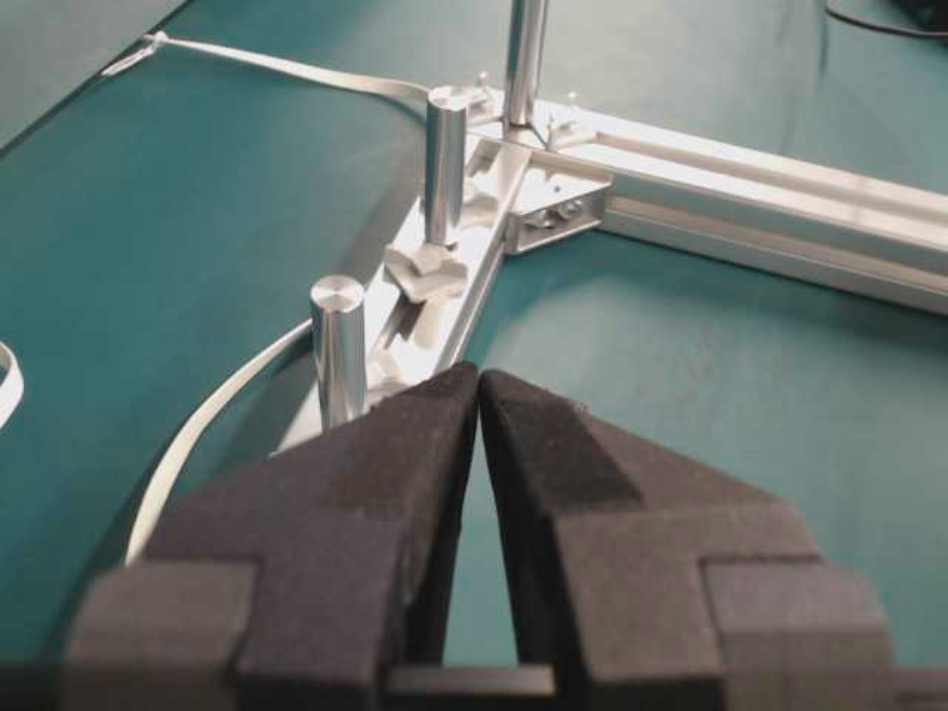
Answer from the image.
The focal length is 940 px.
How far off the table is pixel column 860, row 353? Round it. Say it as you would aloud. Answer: Zero centimetres.
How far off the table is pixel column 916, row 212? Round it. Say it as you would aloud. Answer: Three centimetres.
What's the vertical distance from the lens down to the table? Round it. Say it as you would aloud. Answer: Twenty-two centimetres.
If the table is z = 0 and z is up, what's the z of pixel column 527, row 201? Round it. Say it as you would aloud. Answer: Two centimetres.
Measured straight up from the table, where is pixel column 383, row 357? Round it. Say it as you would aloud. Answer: Three centimetres.
